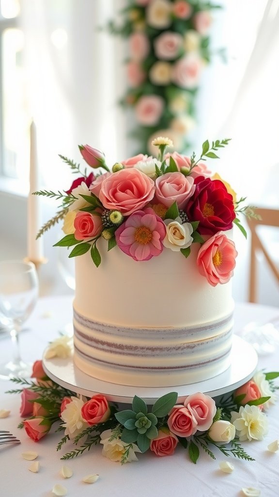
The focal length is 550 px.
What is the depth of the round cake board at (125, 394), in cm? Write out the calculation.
Opposite edges: (51, 379), (257, 362)
True span ≈ 34.6 cm
Span in the image = sqrt((257 - 51)^2 + (379 - 362)^2) = 207 px
Distance from the camera = focal length * true span / span in the image = 550 * 34.6 / 207 = 91.9 cm
